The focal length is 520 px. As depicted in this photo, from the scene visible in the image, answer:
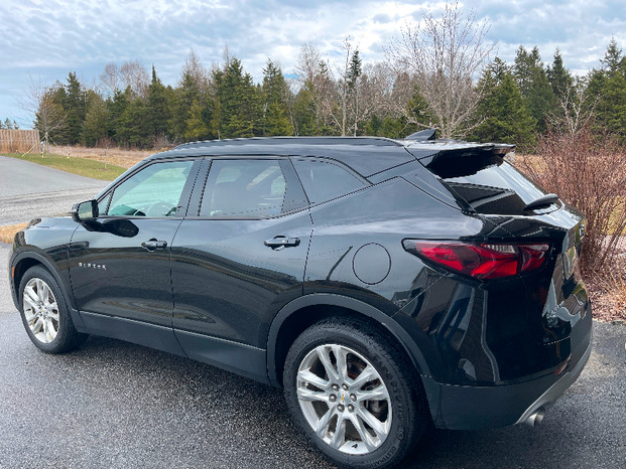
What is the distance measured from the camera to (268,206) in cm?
302

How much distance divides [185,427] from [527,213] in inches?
92.0

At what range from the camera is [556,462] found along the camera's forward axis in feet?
8.95

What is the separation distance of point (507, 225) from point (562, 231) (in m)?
0.38

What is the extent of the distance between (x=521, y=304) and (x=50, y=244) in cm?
355

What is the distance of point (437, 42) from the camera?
816 inches

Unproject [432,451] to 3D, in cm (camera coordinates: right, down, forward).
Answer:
(66, 119, 286)

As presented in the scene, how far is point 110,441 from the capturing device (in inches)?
120

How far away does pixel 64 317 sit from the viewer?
13.7 feet

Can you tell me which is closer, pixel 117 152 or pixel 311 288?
pixel 311 288

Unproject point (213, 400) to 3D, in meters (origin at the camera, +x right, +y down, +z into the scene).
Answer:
(-0.68, 1.13, 3.56)

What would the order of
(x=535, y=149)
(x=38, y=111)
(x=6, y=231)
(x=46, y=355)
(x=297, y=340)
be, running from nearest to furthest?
(x=297, y=340), (x=46, y=355), (x=535, y=149), (x=6, y=231), (x=38, y=111)

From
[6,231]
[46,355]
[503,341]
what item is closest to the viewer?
[503,341]

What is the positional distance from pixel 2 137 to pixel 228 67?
77.7ft

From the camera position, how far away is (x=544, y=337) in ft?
7.84

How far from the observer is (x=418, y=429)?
250 centimetres

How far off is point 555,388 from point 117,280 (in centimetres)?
283

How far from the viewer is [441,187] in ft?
8.29

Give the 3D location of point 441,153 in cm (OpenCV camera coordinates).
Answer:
(66, -42, 266)

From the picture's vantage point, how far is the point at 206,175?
3404 mm

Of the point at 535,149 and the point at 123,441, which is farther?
the point at 535,149

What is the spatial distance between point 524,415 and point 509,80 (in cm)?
4035

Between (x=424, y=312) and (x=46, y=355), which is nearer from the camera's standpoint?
(x=424, y=312)
